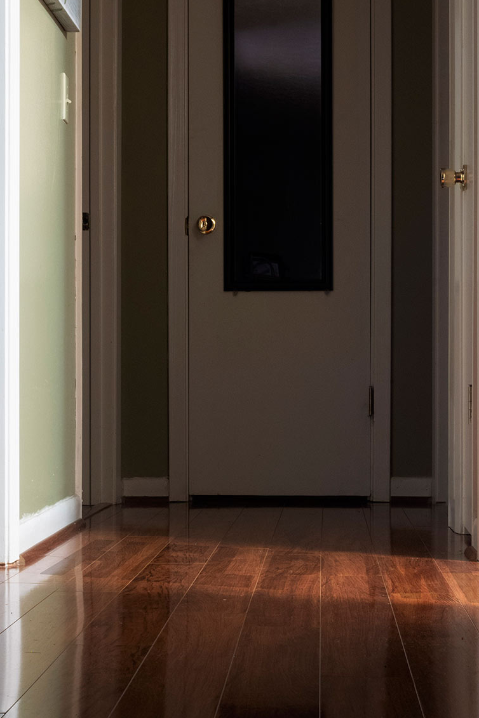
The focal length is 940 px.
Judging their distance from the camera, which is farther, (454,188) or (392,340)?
(392,340)

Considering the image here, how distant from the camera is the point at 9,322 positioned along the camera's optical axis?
84.8 inches

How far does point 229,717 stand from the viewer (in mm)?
1144

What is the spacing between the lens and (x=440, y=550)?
2.34m

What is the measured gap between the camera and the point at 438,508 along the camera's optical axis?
3.10 m

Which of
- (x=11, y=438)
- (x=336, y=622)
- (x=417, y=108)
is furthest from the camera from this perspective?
(x=417, y=108)

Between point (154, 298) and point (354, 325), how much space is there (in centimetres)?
72

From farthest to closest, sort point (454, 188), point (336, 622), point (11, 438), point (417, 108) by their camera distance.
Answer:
point (417, 108) → point (454, 188) → point (11, 438) → point (336, 622)

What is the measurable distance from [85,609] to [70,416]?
1.04 meters

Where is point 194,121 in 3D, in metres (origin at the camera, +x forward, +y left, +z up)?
(3.36, 0.16, 0.85)

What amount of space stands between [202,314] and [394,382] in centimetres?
72

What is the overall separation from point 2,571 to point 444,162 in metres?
1.99

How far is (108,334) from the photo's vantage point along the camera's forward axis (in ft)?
10.9

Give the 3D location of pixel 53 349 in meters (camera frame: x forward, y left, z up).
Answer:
(2.51, 0.50, 0.03)

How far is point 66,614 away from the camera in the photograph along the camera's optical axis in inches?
65.5

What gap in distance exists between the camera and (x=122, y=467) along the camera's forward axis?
3376 millimetres

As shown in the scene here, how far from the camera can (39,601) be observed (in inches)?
69.5

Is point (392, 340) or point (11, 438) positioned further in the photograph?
point (392, 340)

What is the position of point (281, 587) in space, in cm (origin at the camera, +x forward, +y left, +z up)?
(188, -8, -46)

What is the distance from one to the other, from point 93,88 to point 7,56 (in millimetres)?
1165

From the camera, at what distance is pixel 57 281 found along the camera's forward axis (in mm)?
2561

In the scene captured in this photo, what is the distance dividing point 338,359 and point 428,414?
372 millimetres

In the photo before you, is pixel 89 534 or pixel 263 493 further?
pixel 263 493
